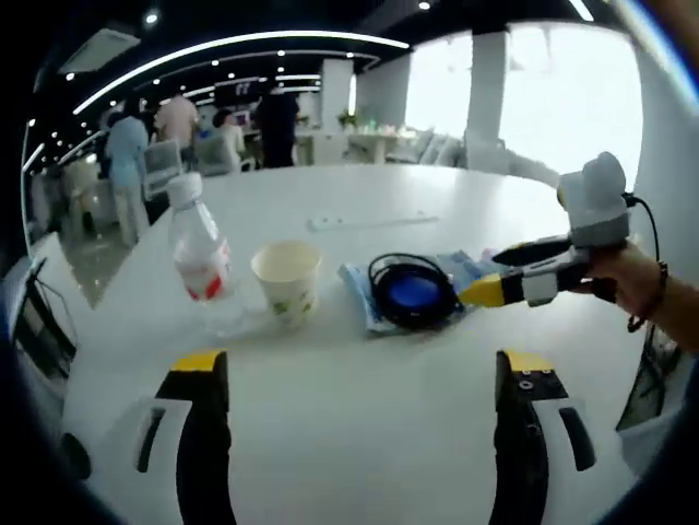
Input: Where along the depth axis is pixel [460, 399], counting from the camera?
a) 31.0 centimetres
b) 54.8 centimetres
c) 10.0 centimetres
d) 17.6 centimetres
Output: d) 17.6 centimetres
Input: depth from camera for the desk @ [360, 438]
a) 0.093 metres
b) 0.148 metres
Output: b) 0.148 metres
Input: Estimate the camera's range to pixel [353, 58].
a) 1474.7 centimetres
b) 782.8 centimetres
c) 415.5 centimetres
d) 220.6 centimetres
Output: c) 415.5 centimetres
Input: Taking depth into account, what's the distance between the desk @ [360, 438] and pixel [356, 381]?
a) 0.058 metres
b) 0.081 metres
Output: a) 0.058 metres
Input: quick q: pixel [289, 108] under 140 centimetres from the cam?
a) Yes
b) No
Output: b) No
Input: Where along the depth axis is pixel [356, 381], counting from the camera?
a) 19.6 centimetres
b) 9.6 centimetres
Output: a) 19.6 centimetres
